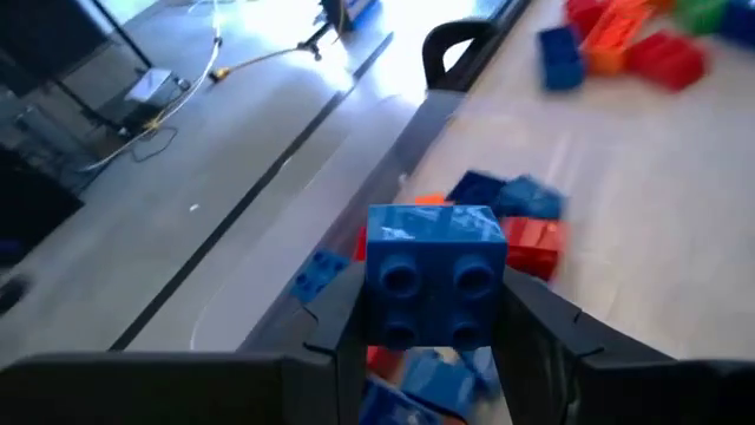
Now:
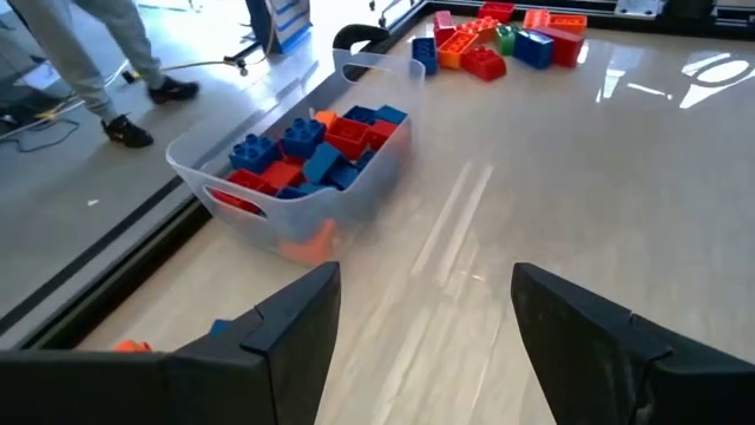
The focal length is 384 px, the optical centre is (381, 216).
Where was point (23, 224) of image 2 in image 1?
[142, 232]
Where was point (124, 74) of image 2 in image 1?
[210, 75]
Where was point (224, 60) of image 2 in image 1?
[298, 47]
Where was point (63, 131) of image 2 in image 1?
[166, 138]
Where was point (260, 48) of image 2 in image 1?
[332, 29]
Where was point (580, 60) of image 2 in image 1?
out of view
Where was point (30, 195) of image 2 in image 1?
[145, 203]
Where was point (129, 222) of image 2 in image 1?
[226, 226]
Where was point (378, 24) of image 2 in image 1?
[481, 12]
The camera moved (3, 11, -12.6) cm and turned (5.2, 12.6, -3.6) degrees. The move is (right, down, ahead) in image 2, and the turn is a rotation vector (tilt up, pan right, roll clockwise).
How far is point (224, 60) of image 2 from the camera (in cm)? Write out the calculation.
Match in image 1: (298, 47)
Lens distortion: small
Without the rotation = (298, 47) rotated by (-5.2, -12.6, 3.6) degrees = (219, 69)
Disparity in y = 69 − 60 = 9 px, too small to triangulate
Depth ≈ 265.0 cm
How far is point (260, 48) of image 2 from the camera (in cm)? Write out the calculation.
Match in image 1: (332, 29)
Lens distortion: small
Without the rotation = (332, 29) rotated by (-5.2, -12.6, 3.6) degrees = (257, 57)
Disparity in y = 57 − 48 = 9 px, too small to triangulate
Depth ≈ 273.8 cm
